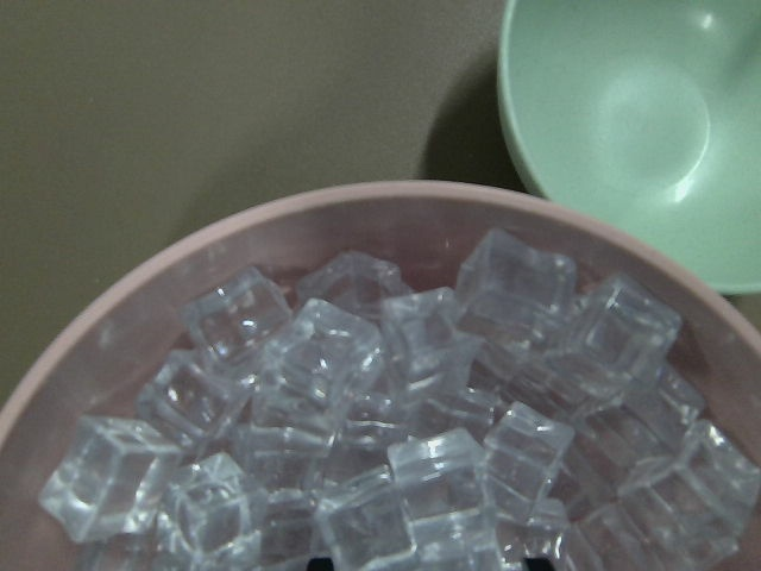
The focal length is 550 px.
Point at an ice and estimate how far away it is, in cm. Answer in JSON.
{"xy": [104, 490], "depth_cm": 14.6}
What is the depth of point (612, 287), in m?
0.136
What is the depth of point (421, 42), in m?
0.219
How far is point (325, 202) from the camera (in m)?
0.139
